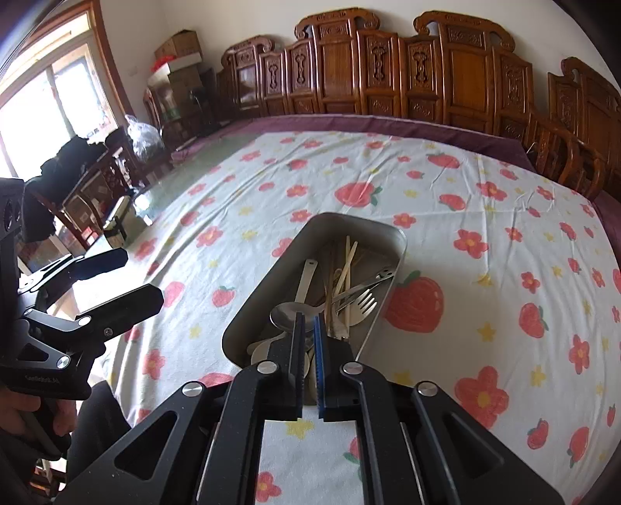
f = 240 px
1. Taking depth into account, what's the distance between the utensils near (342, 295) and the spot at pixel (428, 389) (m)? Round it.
0.19
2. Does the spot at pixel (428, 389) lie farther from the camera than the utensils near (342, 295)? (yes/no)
no
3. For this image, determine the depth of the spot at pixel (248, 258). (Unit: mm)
349
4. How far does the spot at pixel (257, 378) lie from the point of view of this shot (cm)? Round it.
7
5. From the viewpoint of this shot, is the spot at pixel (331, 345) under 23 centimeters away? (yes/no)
yes
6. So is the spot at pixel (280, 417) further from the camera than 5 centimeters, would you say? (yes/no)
yes
